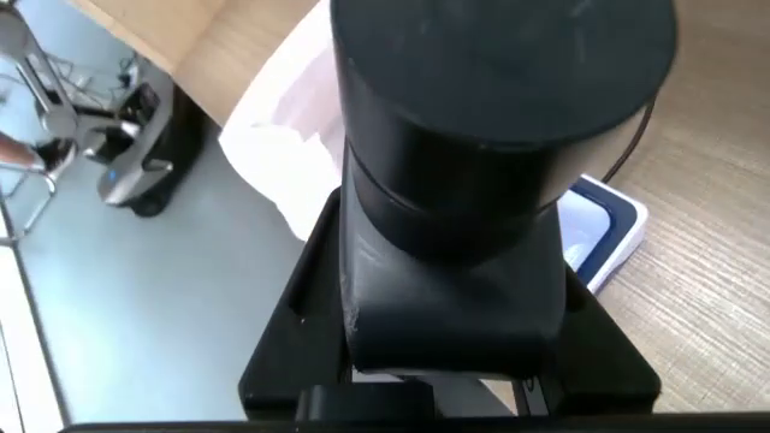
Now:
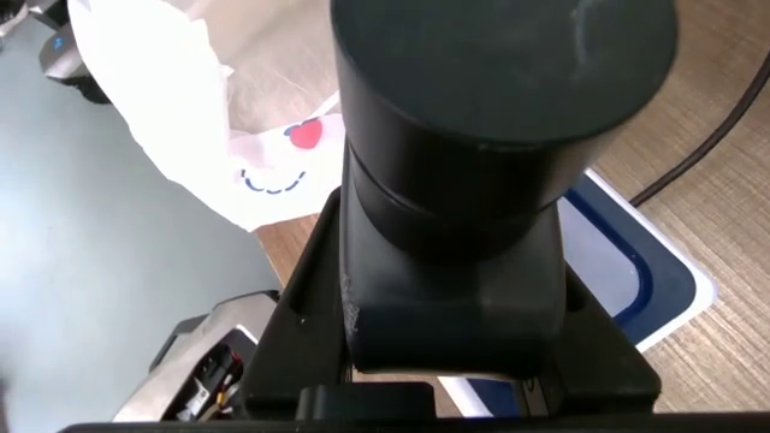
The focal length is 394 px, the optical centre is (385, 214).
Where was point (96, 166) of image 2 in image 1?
[157, 271]
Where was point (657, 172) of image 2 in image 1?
[615, 161]
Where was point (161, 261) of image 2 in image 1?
[232, 342]
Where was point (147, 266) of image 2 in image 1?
[219, 349]
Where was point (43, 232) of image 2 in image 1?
[119, 341]
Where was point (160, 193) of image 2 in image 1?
[219, 281]
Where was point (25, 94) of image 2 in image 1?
[84, 223]
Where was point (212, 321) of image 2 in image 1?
hidden
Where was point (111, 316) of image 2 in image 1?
[194, 403]
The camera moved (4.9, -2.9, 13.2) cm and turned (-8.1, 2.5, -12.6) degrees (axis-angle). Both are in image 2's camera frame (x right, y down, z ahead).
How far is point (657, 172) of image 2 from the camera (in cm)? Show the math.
Match in image 1: (615, 161)
Lens distortion: small
Corrected for the turn = (615, 161) rotated by (8.1, -2.5, 12.6) degrees = (609, 155)
Parallax in x = 609 − 657 = -48 px
Pixels from centre = 609 − 385 = 224 px
Depth = (focal length × move right − pixels from centre × move ahead) ÷ parallax = (394 × 4.9 − 224 × 13.2) ÷ (-48) = (1930.6 − 2956.8) ÷ (-48) = -1026.2 ÷ (-48) = 21.4 cm
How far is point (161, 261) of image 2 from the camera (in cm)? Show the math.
Match in image 1: (232, 342)
Lens distortion: small
Corrected for the turn = (232, 342) rotated by (8.1, -2.5, 12.6) degrees = (199, 248)
Parallax in x = 199 − 161 = 38 px
Pixels from centre = 199 − 385 = -186 px
Depth = (focal length × move right − pixels from centre × move ahead) ÷ parallax = (394 × 4.9 − (-186) × 13.2) ÷ 38 = (1930.6 − (-2455.2)) ÷ 38 = 4385.8 ÷ 38 = 115.4 cm
